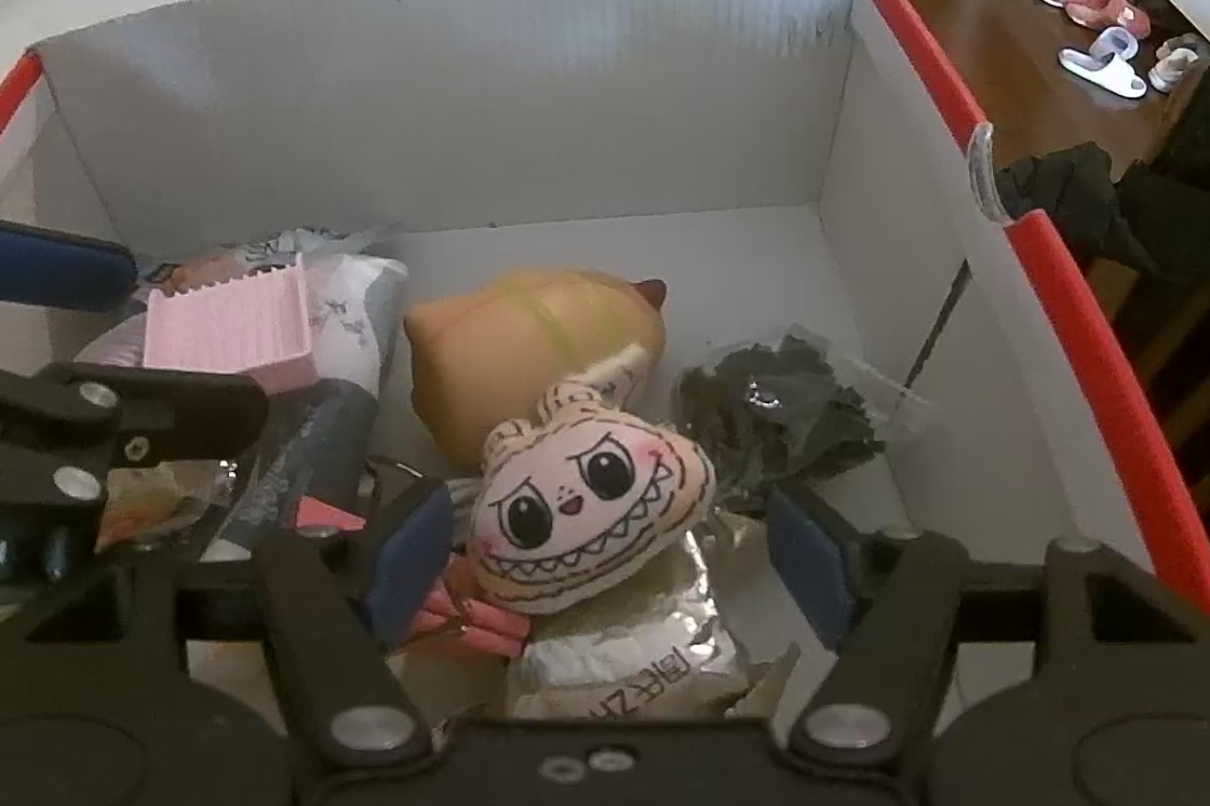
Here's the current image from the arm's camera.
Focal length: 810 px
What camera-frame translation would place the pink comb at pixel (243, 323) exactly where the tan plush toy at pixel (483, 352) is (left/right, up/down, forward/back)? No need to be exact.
2 inches to the right, 0 inches down, 1 inch forward
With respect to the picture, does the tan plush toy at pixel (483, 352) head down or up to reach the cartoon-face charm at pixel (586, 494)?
down
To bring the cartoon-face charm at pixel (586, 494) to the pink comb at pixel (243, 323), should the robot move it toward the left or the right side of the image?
left
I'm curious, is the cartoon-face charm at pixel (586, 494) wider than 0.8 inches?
yes
